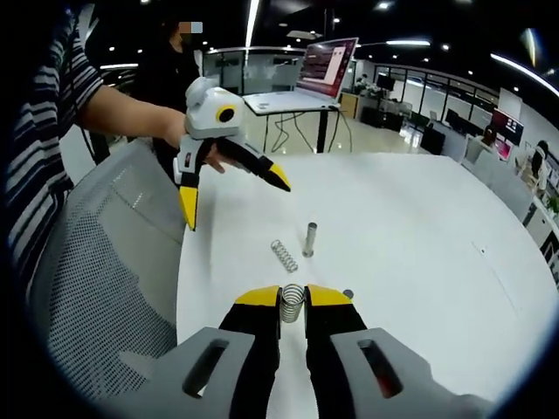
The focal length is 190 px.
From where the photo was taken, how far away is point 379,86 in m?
3.831

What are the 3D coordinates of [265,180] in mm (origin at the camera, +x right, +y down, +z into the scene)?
(-32, -43, 286)

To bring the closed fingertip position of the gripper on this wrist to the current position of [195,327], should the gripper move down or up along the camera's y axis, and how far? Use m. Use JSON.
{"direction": "down", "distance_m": 0.081}

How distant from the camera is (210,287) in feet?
0.703

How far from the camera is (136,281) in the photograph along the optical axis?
0.178 meters

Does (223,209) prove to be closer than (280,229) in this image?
No

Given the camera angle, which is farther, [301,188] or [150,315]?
[301,188]

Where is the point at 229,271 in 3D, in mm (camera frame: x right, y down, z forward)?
(-79, 87, 237)

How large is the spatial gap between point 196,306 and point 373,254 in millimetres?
266

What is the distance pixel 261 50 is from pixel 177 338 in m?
6.215

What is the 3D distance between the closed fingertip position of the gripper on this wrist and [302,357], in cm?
10.2

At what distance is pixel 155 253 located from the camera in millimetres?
232

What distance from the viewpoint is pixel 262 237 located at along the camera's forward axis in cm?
28.9

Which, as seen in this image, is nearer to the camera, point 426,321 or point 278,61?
point 426,321

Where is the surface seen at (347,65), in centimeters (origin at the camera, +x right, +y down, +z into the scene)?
(18.2, -42.9, 41.2)

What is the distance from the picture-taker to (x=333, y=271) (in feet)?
0.794

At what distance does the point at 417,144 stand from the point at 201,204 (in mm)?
5096

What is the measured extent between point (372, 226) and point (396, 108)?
554.5 centimetres

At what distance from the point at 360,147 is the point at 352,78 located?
3.383m

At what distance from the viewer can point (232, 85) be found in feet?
14.663

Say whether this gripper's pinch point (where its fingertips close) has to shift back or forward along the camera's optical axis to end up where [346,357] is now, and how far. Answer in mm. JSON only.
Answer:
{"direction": "back", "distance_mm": 83}

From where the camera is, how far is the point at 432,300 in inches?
7.29

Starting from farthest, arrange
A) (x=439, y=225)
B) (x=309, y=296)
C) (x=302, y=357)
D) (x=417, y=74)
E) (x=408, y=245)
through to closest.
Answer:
(x=417, y=74) > (x=439, y=225) > (x=408, y=245) > (x=302, y=357) > (x=309, y=296)

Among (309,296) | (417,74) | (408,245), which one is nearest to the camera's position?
(309,296)

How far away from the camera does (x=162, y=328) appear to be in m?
0.169

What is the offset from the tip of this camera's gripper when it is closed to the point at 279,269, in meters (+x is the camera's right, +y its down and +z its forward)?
(-0.014, 0.022, 0.118)

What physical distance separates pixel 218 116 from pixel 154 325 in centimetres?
29.0
